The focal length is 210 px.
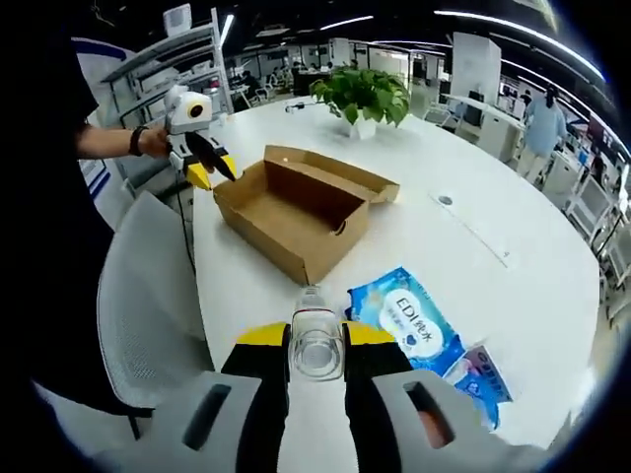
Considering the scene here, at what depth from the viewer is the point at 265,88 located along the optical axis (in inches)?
179.02

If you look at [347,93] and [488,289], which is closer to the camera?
[488,289]

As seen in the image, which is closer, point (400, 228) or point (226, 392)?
point (226, 392)

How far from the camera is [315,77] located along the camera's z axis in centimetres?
259.6

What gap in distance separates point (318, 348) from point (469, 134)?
4153mm

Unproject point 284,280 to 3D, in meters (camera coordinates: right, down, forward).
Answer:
(-0.054, 0.080, 0.345)

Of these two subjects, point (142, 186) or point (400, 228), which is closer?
point (400, 228)

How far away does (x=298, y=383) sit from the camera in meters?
0.226

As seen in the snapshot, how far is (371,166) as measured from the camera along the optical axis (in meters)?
0.583

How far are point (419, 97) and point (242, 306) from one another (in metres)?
5.349

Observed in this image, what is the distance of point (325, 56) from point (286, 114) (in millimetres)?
5580

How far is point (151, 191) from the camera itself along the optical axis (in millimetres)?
1382

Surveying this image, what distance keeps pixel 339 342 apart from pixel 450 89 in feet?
19.003

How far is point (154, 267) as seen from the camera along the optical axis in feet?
1.001

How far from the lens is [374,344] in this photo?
0.265ft

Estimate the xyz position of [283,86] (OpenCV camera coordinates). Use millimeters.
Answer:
(-922, -4125, 4725)

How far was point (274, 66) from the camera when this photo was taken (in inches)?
174.30

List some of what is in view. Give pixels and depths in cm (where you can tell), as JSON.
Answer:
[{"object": "clear plastic bottle", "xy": [315, 345]}, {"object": "smaller blue pack", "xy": [477, 374]}, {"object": "potted plant", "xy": [362, 94], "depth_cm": 56.6}, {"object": "grey mesh chair", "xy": [149, 297]}, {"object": "brown cardboard shoe box", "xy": [258, 219]}]
